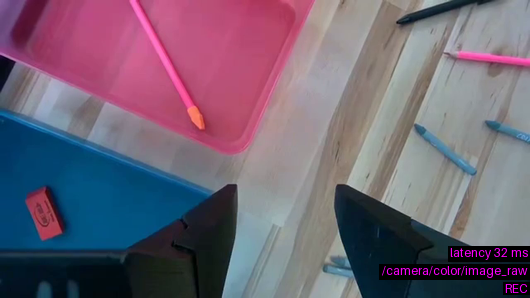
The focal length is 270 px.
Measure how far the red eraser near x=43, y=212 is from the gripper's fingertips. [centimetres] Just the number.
27.7

